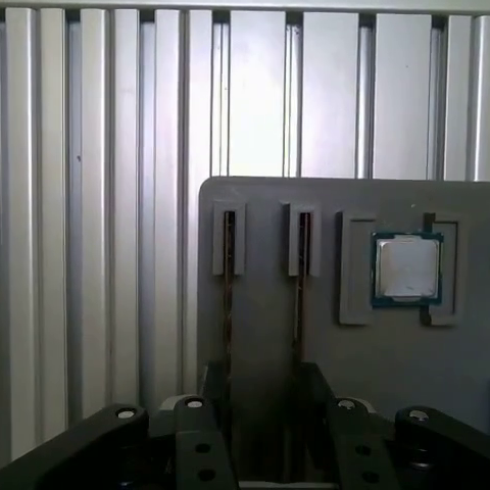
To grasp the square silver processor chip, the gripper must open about 0.033 m.
